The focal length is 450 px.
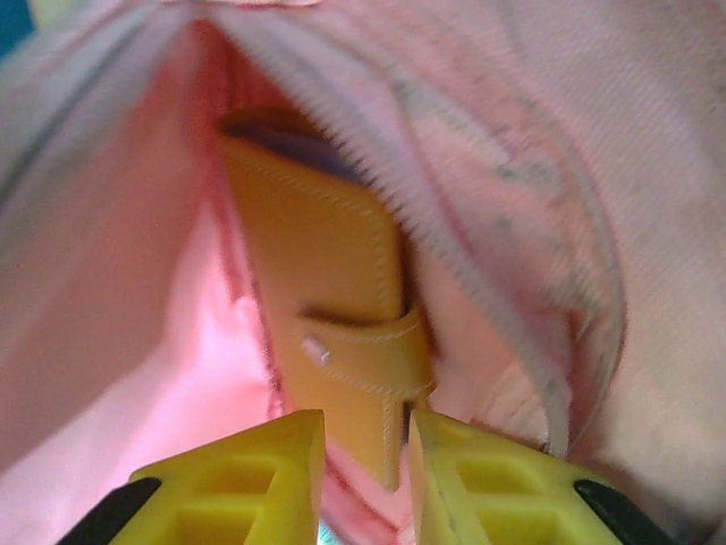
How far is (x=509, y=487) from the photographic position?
71 mm

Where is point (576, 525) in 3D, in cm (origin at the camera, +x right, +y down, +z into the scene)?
(2.7, 3.1, 5.5)

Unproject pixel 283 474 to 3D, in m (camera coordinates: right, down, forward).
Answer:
(-0.012, 0.030, 0.066)

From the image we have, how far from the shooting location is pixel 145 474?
0.215ft

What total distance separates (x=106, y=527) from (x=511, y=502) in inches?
2.02

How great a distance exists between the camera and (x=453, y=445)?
7.5 cm

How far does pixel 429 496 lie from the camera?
0.07 metres

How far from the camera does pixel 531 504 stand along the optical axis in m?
0.06

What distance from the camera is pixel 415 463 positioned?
8.3 centimetres

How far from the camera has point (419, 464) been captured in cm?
7.8

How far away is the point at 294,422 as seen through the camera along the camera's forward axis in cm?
8.4

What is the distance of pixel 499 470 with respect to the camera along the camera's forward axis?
7.1cm

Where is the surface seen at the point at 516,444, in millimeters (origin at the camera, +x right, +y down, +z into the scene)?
(26, 29, 74)
